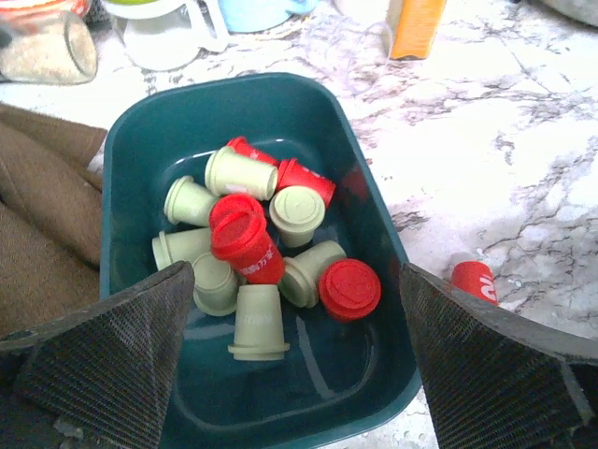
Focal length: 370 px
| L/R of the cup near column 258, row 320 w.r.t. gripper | left |
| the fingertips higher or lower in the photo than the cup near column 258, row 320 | higher |
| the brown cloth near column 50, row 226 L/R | left |
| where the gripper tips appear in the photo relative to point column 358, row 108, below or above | below |
